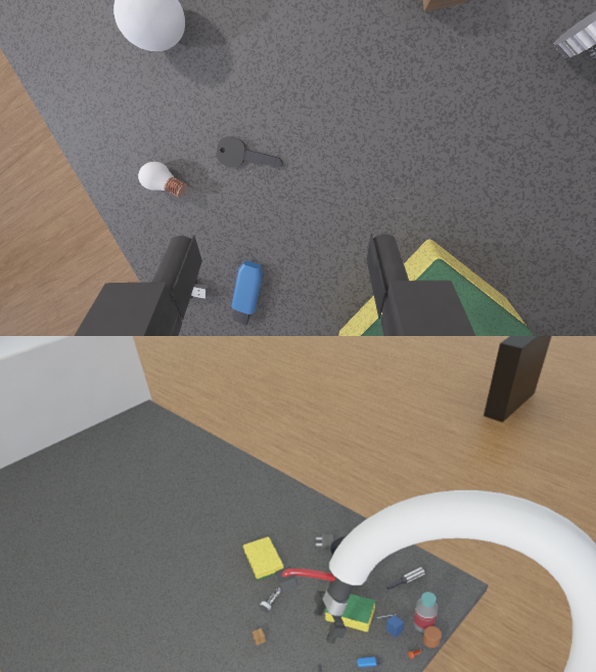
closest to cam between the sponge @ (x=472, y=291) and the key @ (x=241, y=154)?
The sponge.
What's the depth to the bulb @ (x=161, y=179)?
23.4 cm.
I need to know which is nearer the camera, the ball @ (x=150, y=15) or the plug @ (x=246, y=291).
The ball.
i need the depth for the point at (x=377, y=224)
22.2 cm.
